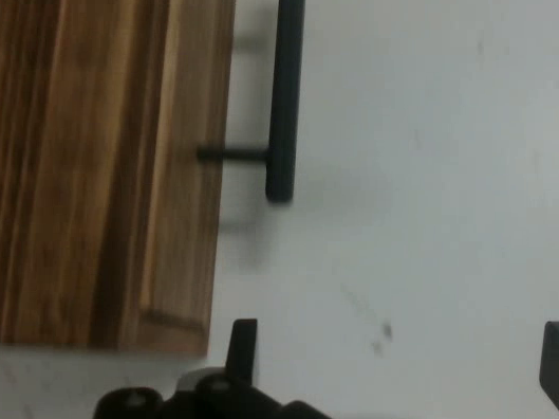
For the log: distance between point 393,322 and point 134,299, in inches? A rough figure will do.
It comes to 7 in.
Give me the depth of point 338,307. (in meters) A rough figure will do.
Roughly 0.39 m from the viewpoint.
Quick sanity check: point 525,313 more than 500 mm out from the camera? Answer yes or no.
No.
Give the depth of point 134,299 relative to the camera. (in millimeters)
274 mm, roughly.
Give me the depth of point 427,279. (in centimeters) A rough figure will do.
I'd say 39 cm.
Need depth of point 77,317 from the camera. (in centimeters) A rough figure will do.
That's 27 cm.
